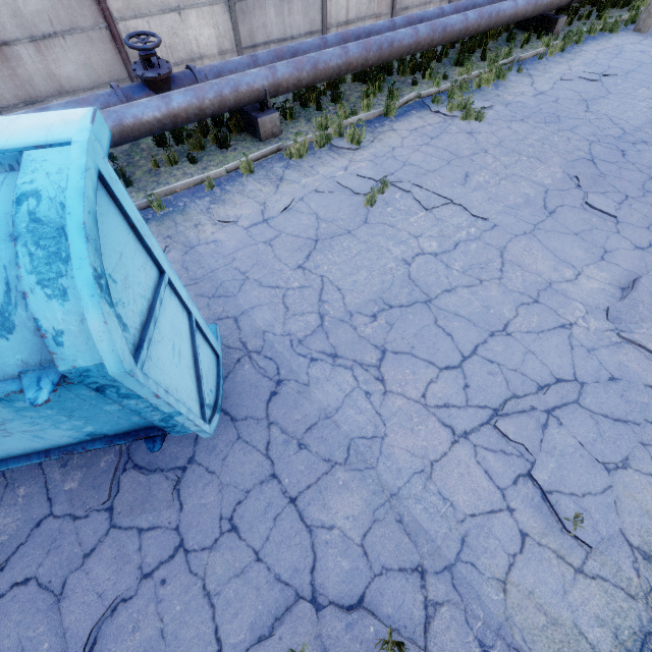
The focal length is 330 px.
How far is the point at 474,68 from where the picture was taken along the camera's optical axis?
9.79 m

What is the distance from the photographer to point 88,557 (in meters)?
3.05

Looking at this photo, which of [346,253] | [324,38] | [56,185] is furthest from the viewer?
[324,38]

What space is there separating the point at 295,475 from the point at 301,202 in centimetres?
487

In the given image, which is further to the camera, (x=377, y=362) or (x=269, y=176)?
(x=269, y=176)

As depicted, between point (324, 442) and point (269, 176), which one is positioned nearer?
point (324, 442)

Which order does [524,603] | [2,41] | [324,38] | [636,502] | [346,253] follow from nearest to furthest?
[524,603]
[636,502]
[346,253]
[2,41]
[324,38]

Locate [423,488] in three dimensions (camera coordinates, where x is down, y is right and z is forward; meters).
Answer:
(1.67, 1.00, 3.34)

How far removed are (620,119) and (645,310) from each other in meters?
6.63

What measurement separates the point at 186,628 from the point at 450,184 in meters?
7.46

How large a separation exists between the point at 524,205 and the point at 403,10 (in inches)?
386

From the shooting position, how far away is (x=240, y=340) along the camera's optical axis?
14.6ft

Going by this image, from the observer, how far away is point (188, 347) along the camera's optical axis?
3.12 m

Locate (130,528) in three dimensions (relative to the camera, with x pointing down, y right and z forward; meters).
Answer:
(1.98, -1.91, 3.19)

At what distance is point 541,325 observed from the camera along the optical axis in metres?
4.50

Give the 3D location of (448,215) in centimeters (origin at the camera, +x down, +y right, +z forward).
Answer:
(-202, 224, 596)

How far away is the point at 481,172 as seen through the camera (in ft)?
22.2

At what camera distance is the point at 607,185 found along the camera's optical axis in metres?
6.39

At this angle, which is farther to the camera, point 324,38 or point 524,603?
point 324,38

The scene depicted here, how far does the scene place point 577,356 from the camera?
421 cm

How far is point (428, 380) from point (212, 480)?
8.90ft

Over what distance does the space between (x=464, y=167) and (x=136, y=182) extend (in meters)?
6.88

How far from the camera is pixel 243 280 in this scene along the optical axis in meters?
5.09
